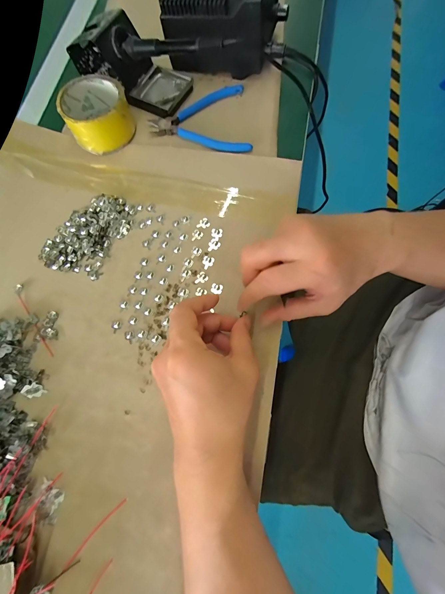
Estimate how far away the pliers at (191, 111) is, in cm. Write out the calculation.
Opposite edges: (148, 121), (252, 148)
True size parallel to the image plane: about 15.1 cm
Apparent size = sqrt((252 - 148)^2 + (148 - 121)^2) = 107 px
Focal length: about 260 px
Depth = focal length * true size / apparent size = 260 * 15.1 / 107 = 36.7 cm
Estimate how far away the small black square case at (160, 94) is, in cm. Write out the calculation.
Opposite edges: (127, 100), (192, 80)
True size parallel to the image plane: about 9.9 cm
Apparent size = sqrt((192 - 127)^2 + (100 - 80)^2) = 68 px
Depth = focal length * true size / apparent size = 260 * 9.9 / 68 = 37.9 cm
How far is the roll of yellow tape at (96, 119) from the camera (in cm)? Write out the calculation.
Opposite edges: (82, 75), (108, 153)
True size parallel to the image plane: about 11.0 cm
Apparent size = sqrt((108 - 82)^2 + (153 - 75)^2) = 82 px
Depth = focal length * true size / apparent size = 260 * 11.0 / 82 = 34.9 cm
